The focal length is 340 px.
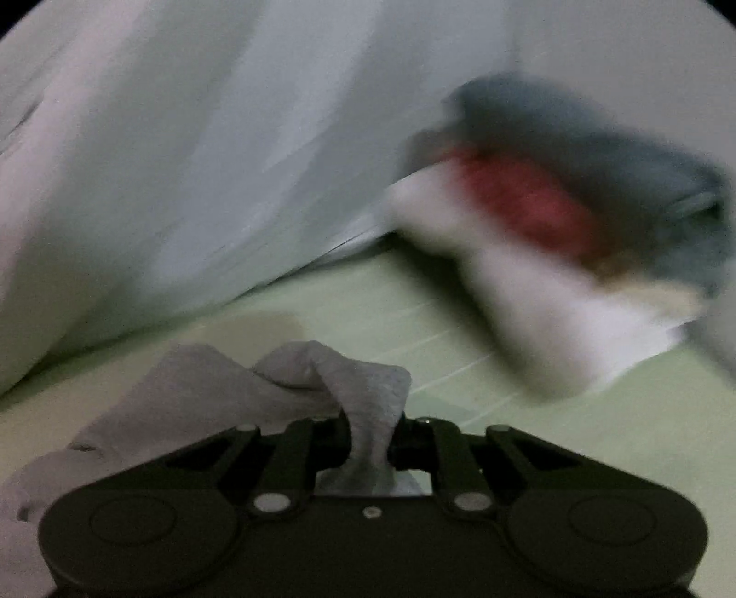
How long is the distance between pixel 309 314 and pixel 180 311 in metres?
0.152

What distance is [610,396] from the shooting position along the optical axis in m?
0.241

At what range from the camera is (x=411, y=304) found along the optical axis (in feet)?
1.190

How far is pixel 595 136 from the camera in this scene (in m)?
0.147

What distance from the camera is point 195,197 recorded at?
0.284 meters

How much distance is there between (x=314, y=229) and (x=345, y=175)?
69mm

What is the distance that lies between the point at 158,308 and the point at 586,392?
41.3cm

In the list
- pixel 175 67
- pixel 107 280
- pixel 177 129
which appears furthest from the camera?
pixel 107 280

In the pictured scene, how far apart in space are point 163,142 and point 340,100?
0.175m

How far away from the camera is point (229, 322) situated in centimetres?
35.3

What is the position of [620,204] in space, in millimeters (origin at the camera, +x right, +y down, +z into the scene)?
(126, -59, 135)

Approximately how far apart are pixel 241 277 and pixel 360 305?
135mm

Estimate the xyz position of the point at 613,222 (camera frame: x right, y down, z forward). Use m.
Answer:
(0.127, -0.051, 0.145)

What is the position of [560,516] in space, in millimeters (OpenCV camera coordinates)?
(32, 35, 46)

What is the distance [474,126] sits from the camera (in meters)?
0.251

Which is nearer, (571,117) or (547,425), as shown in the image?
(571,117)

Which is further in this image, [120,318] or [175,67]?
[120,318]

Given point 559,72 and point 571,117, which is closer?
point 571,117

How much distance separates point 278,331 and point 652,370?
1.265 ft

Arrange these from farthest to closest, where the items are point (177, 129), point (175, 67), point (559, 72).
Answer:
1. point (559, 72)
2. point (177, 129)
3. point (175, 67)

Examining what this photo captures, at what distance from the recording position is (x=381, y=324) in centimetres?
34.1

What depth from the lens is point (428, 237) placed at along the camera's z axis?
0.345 metres

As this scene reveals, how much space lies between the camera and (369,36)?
0.255 metres
